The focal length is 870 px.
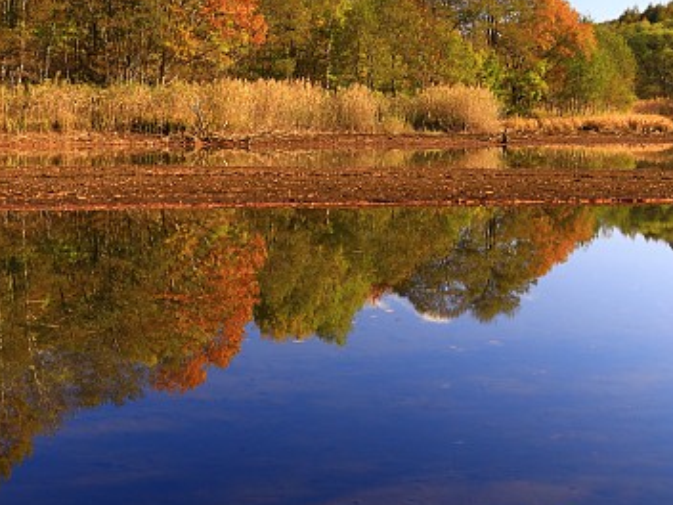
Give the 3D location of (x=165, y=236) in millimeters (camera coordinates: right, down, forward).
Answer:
(-2805, -294, 14534)

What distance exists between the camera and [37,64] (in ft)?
155

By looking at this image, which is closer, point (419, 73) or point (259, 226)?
point (259, 226)

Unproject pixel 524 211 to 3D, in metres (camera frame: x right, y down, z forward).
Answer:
(4.10, -0.91, 18.88)

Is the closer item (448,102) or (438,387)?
(438,387)

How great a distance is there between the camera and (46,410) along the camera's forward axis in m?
6.98

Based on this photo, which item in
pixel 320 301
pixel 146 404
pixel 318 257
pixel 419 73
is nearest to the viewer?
pixel 146 404

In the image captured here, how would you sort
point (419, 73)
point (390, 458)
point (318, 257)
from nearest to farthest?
point (390, 458) < point (318, 257) < point (419, 73)

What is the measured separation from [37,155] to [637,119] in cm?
4101

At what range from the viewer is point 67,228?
49.0 feet

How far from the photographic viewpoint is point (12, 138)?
3339 cm

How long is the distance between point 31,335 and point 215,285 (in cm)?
274

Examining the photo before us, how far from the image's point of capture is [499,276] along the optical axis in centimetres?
1229

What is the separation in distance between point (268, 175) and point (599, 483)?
62.2ft

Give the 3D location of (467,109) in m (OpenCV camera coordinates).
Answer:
(6.96, -7.57, 45.58)

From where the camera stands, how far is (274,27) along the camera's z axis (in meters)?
55.7

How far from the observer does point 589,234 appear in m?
16.2

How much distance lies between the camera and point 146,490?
555 centimetres

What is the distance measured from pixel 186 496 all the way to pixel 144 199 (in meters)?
13.7

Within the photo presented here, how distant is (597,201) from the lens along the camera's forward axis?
66.5 ft

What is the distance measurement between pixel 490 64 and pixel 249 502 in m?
60.0

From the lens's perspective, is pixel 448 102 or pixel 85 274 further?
pixel 448 102

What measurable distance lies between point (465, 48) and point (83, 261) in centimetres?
4918
